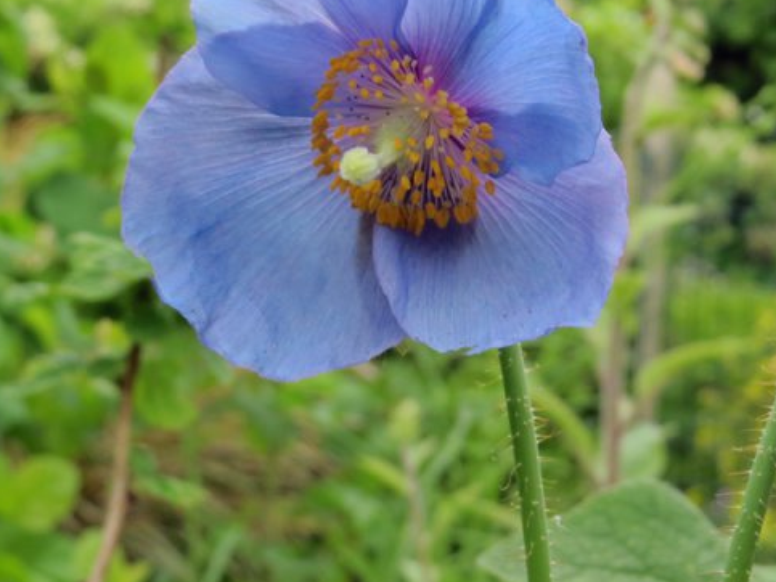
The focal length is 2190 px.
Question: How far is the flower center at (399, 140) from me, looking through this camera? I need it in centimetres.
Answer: 38.4 cm

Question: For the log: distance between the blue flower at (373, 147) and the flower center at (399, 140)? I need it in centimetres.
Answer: 0.7 cm

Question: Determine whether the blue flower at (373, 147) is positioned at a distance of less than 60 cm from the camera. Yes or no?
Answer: Yes

